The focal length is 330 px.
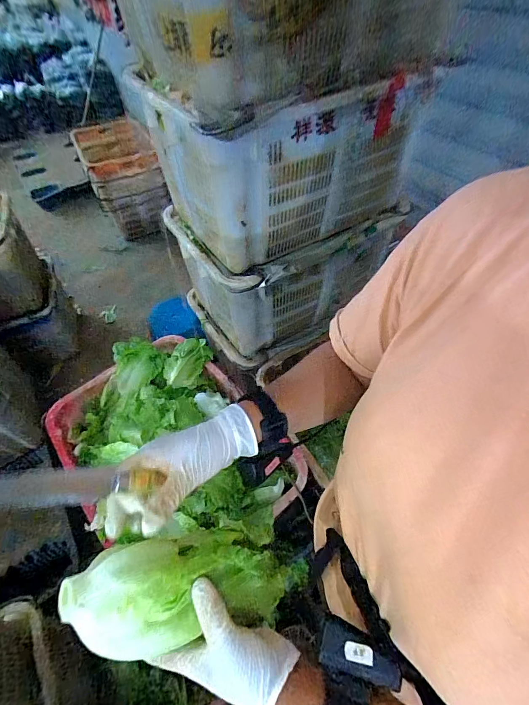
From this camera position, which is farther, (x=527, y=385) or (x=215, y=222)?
(x=215, y=222)

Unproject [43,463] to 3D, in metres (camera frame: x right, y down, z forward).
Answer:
(-0.843, 0.425, 1.260)

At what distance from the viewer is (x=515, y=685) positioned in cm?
16.6

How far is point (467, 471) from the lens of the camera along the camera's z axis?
20.4cm

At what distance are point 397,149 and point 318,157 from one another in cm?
27.7

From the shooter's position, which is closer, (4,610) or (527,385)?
(527,385)

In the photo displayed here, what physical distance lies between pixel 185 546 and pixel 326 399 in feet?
0.73

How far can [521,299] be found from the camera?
0.20 meters

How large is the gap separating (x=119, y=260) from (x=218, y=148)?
1841 millimetres

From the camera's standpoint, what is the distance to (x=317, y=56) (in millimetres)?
567

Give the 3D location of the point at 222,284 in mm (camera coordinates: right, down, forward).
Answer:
(-102, -167, 804)

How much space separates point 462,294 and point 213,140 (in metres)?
0.49

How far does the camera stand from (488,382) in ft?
0.67

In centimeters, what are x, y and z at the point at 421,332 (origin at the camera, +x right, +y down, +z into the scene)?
(12.2, -1.5, 25.8)

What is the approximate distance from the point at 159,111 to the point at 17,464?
125.3cm

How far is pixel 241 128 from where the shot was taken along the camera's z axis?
0.55 metres

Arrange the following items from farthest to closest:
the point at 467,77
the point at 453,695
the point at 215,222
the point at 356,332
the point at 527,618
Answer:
the point at 467,77 → the point at 215,222 → the point at 356,332 → the point at 453,695 → the point at 527,618

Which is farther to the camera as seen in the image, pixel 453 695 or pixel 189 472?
pixel 189 472

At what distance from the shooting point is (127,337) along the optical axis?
5.945ft

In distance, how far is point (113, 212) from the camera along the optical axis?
212.9cm

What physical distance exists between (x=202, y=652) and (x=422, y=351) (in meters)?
0.31

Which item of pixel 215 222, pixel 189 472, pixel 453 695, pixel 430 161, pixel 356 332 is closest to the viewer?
pixel 453 695

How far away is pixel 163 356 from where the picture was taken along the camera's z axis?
105.4cm
